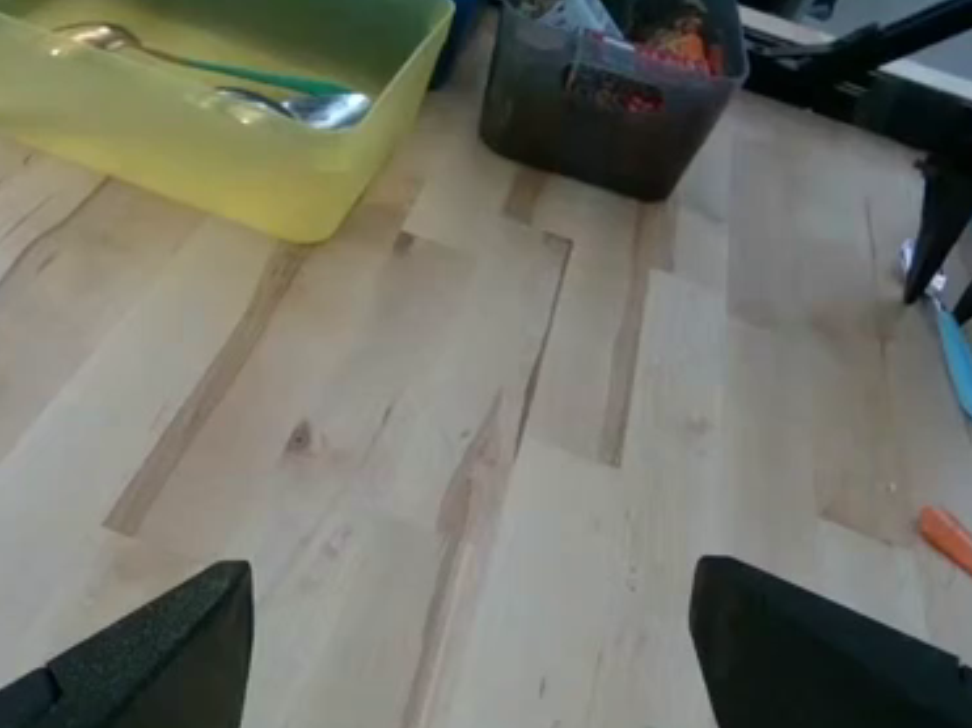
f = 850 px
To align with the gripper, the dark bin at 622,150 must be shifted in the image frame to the left.
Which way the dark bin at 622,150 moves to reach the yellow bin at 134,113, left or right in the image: left.
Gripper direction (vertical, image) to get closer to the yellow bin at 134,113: up.
